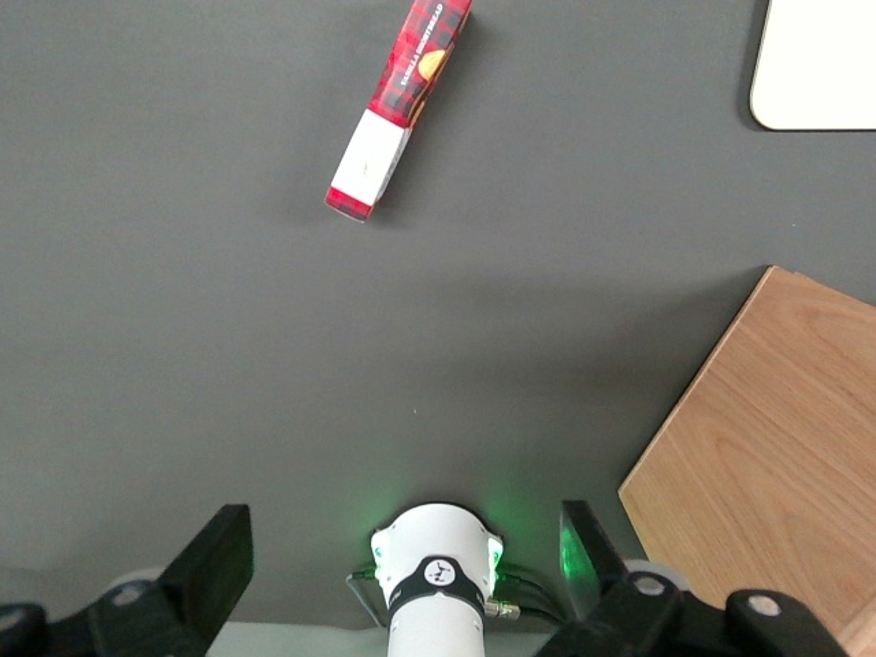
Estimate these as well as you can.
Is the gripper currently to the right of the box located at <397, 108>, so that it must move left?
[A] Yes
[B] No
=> [A] Yes
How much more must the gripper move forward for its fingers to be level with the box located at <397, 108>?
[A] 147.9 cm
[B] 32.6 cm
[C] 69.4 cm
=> [B] 32.6 cm
